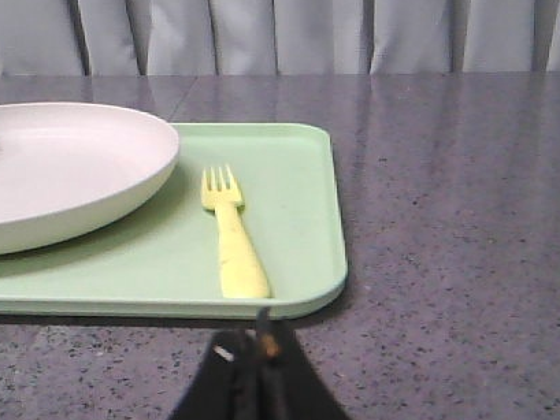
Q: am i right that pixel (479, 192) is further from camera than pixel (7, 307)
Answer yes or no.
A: yes
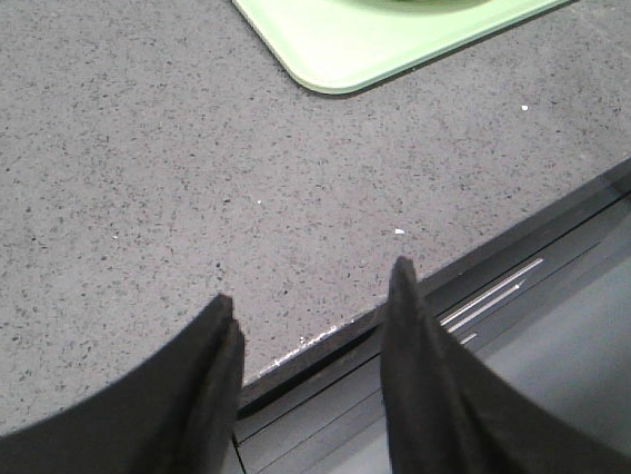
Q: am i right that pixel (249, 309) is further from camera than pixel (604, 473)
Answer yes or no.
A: yes
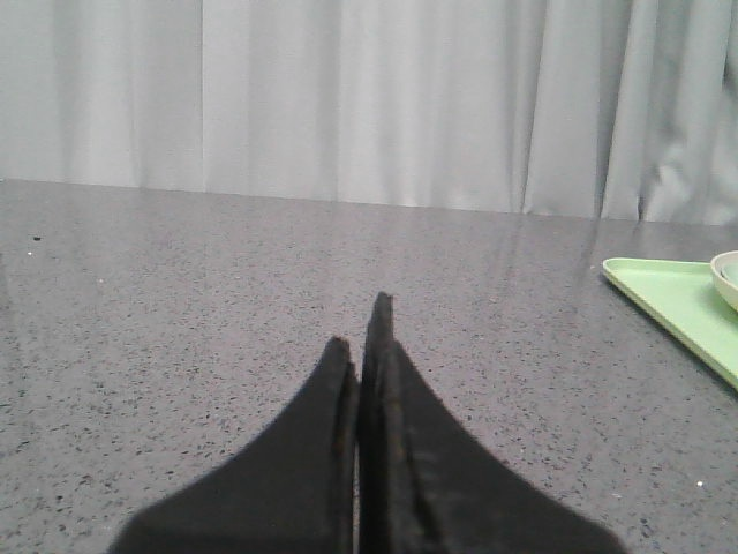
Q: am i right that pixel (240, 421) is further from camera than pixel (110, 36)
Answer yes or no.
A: no
